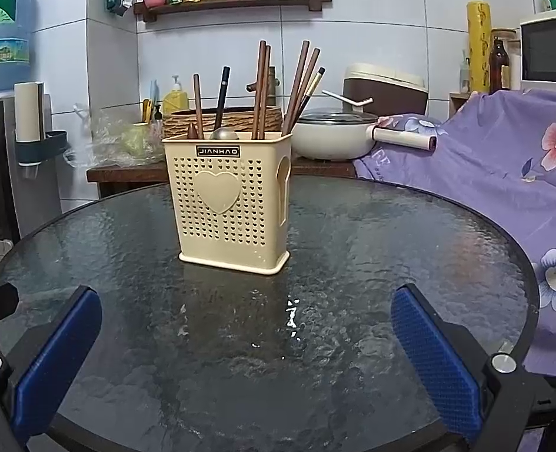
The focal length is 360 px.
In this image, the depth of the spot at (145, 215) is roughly 0.619 metres.
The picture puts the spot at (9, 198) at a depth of 0.822 metres.
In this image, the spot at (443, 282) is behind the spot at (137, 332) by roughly 0.075 metres.
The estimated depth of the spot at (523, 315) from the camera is 0.305 metres.
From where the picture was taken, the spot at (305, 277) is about 0.419 metres away.
